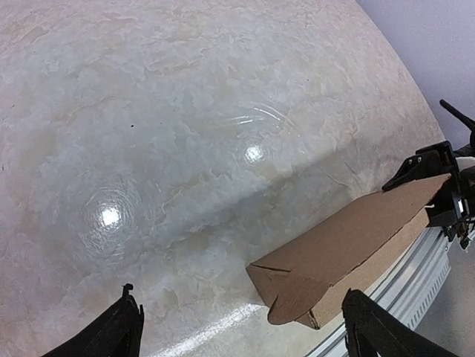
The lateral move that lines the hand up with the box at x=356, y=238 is 0.096 meters right.
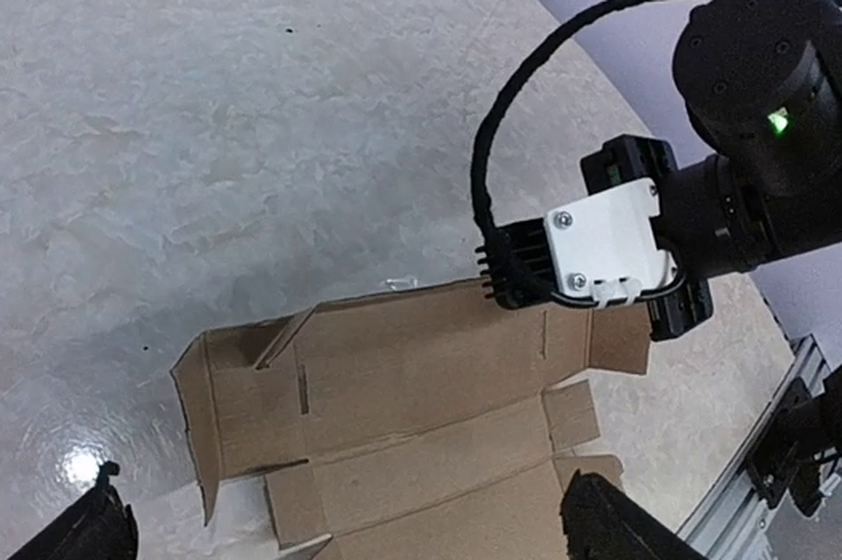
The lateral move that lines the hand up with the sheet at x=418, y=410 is 0.050 meters right.
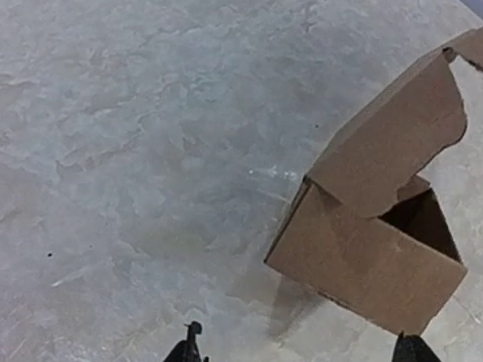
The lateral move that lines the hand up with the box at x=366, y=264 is 0.036 meters right.
